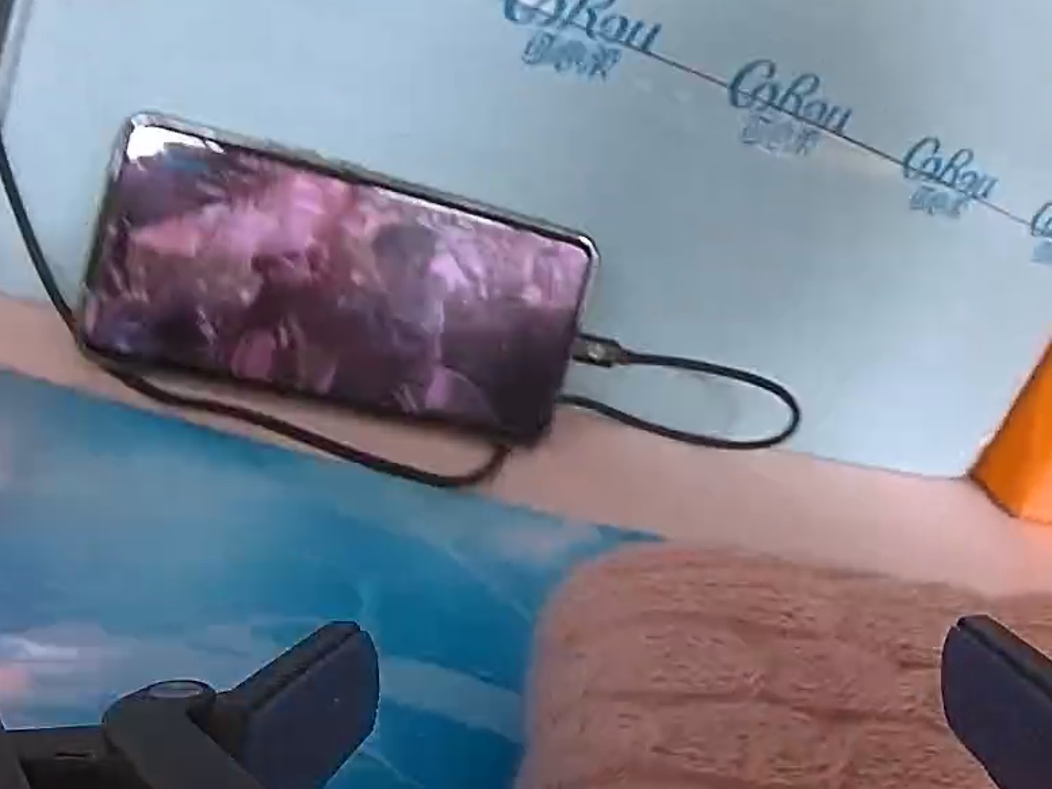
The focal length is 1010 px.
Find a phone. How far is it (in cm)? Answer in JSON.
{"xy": [252, 265], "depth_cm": 28.4}
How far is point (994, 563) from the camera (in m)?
0.452
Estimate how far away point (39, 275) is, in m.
0.271
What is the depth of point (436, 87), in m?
0.299
